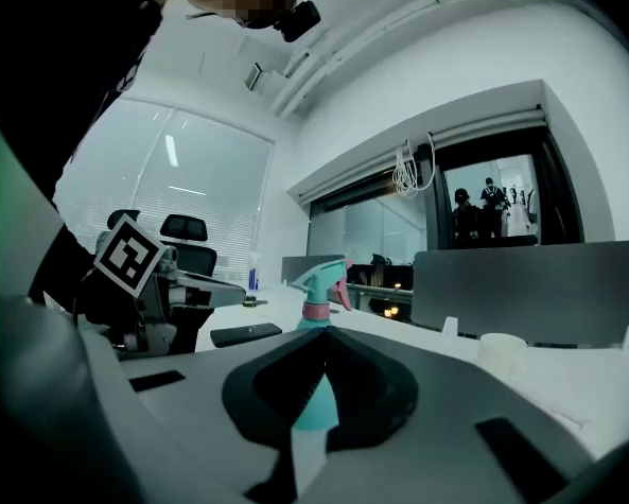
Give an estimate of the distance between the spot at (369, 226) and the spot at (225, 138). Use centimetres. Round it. 174 cm
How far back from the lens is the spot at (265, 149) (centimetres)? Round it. 162 cm
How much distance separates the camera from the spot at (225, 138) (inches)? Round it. 53 in
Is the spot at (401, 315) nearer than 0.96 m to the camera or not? no
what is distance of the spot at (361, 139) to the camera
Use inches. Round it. 36 in
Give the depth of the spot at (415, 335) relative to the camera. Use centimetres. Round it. 38 cm
